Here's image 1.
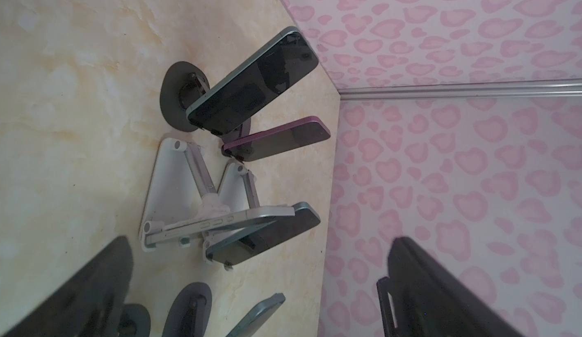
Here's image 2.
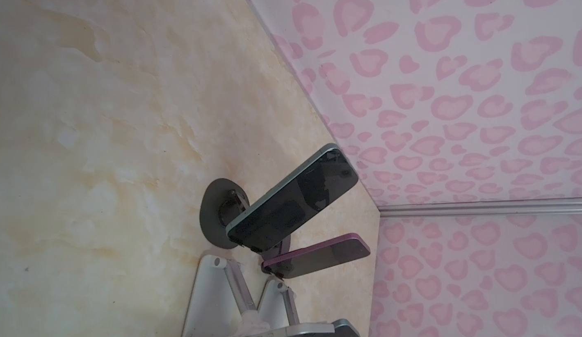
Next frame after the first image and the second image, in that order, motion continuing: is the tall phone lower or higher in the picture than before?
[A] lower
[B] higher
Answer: [A]
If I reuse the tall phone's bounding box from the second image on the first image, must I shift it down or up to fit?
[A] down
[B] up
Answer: [B]
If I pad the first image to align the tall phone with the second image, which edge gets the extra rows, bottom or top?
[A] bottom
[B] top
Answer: [B]
